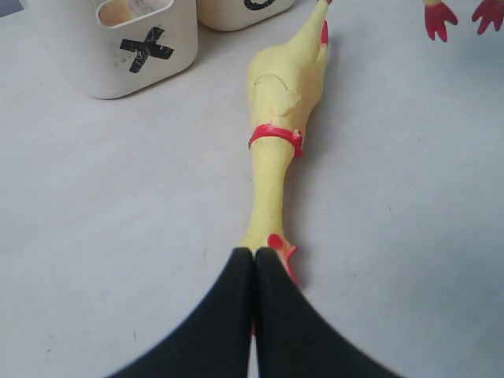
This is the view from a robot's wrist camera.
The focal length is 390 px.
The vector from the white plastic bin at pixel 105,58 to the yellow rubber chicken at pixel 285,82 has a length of 189 millimeters.
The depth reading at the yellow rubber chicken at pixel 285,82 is 350 millimeters.
